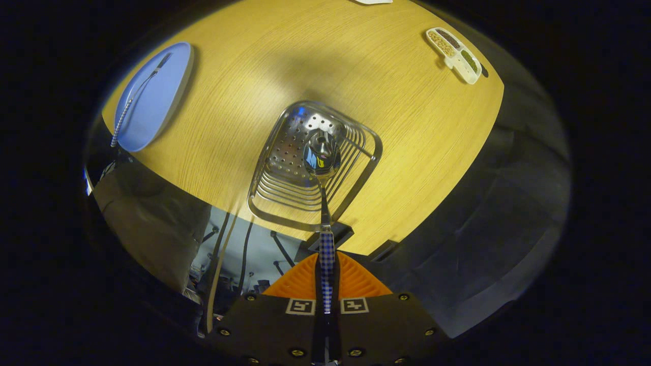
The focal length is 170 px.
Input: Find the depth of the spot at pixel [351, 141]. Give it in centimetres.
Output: 21.2 centimetres
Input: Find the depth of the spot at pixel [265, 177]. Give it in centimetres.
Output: 21.9 centimetres
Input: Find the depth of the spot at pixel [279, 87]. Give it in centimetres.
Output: 15.5 centimetres
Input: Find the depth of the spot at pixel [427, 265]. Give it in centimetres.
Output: 59.0 centimetres
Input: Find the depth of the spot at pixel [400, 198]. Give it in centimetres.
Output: 28.8 centimetres
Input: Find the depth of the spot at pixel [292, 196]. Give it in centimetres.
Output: 24.6 centimetres
